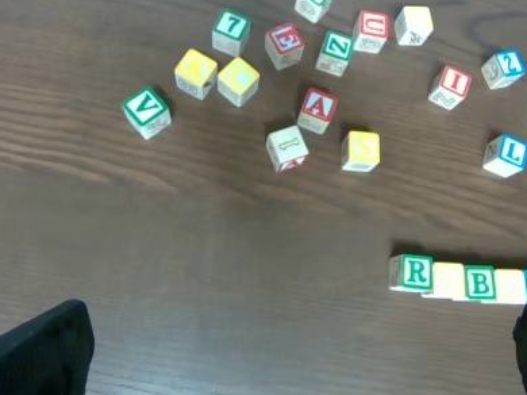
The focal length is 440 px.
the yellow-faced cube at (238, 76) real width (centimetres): 4
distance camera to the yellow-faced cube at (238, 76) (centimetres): 42
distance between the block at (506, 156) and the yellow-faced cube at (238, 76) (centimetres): 28
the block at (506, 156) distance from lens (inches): 17
